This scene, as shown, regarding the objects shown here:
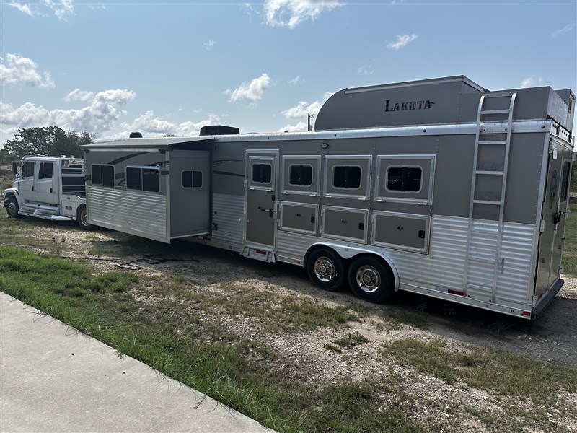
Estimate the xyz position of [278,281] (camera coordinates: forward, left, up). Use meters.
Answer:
(8.25, 0.19, -1.26)

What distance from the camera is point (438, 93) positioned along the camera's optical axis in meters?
6.43

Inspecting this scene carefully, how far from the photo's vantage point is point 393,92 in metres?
6.93

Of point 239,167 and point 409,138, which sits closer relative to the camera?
point 409,138

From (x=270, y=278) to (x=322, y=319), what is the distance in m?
2.38

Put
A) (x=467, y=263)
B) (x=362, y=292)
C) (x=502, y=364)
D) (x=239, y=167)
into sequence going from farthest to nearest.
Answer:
1. (x=239, y=167)
2. (x=362, y=292)
3. (x=467, y=263)
4. (x=502, y=364)

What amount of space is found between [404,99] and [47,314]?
602 centimetres

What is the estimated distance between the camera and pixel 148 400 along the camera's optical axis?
3611 mm

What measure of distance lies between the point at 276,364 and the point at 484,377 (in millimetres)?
2267

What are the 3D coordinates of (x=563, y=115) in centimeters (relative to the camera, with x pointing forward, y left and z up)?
(621, -403, 147)

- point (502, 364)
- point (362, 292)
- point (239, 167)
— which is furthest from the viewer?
point (239, 167)

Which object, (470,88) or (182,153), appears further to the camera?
(182,153)

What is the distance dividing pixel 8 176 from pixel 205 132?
40484 millimetres

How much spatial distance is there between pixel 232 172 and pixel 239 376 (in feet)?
18.0

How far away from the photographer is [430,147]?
6.34 metres

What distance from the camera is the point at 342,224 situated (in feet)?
24.2

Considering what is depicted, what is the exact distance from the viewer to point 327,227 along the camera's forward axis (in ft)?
24.8

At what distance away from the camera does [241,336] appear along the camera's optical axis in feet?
17.8

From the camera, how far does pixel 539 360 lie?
16.9 feet

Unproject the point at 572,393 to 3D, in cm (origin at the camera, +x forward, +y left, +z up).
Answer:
(439, -293, -183)

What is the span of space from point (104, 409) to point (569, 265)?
10.4 meters

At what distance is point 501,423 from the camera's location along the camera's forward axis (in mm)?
3793

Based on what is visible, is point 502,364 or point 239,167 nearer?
point 502,364
